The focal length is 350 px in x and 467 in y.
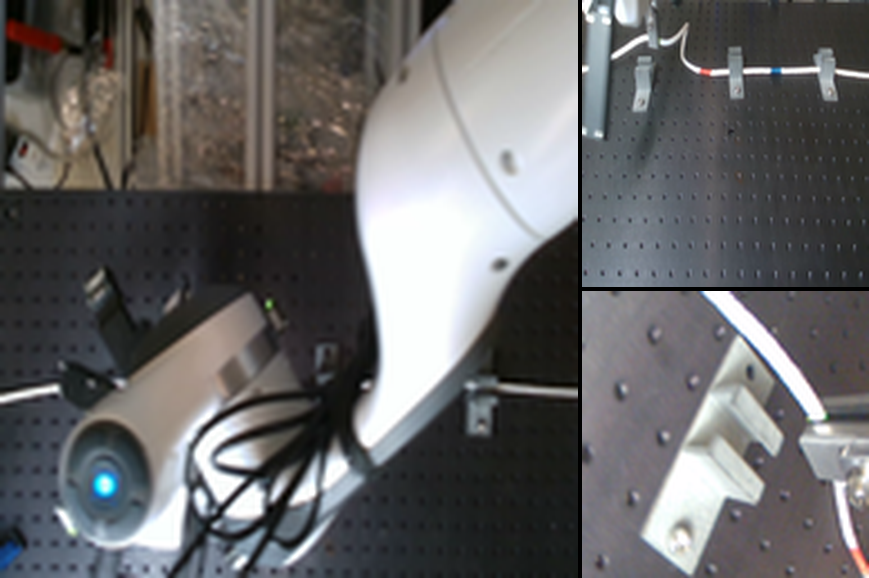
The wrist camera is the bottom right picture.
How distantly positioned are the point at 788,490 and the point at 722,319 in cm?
8.2

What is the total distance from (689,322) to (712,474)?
5.5 cm

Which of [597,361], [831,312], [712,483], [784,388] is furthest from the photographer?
[831,312]

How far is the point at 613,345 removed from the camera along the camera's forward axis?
14.2cm

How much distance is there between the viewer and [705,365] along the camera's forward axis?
0.167 meters

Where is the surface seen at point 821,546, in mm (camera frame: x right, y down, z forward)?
(62, 55, 214)

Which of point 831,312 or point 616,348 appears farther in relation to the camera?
point 831,312

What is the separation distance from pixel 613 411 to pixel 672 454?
32 mm

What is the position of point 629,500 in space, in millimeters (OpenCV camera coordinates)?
(-42, 22, 147)

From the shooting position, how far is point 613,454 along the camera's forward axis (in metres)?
0.143

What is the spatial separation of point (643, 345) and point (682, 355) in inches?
0.78

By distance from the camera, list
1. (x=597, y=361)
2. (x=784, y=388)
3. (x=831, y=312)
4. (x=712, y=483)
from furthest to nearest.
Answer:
(x=831, y=312)
(x=784, y=388)
(x=712, y=483)
(x=597, y=361)

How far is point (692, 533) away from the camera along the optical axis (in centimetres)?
16.1

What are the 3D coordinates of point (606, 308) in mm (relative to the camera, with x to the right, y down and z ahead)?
(-51, -40, 140)

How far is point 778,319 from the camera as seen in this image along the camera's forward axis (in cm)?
19.3

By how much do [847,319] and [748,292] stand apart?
88 mm

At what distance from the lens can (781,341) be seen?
194mm

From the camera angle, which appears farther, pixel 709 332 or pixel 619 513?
pixel 709 332

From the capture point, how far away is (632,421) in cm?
14.8

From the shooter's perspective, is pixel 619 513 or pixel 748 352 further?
pixel 748 352

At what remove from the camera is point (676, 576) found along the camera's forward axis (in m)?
0.159

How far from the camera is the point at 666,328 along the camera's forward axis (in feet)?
0.511

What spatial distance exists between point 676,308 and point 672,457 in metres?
0.052
